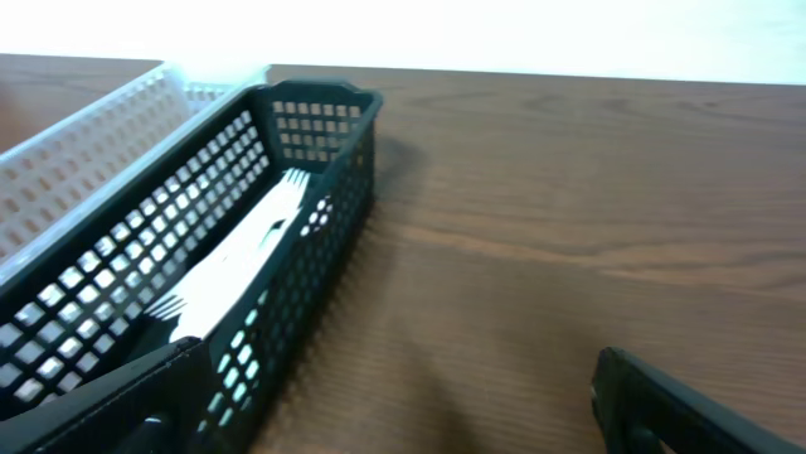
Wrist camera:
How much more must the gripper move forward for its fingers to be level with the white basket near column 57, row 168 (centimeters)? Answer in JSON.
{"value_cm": 24}
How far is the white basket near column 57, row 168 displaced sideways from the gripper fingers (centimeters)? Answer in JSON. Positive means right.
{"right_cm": -27}
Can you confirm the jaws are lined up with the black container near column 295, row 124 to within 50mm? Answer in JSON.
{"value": false}
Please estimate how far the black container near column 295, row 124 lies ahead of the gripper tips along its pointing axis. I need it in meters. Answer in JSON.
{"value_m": 0.30}
